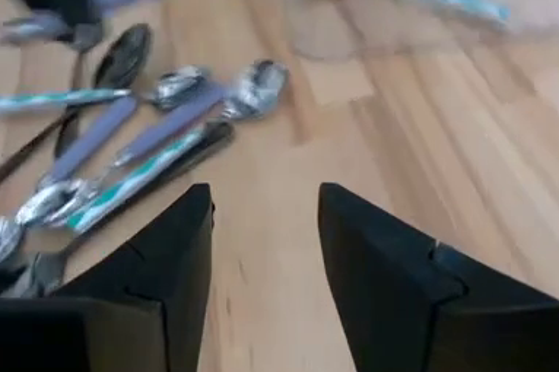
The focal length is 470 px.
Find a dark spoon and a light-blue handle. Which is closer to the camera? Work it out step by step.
Dark spoon: pixel (121, 64), depth ≈ 36.9 cm
Light-blue handle: pixel (121, 190), depth ≈ 29.9 cm
Depths: 29.9 < 36.9
Closer to the camera: light-blue handle
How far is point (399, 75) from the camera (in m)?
0.338
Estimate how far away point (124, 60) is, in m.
0.369
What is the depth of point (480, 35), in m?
0.345
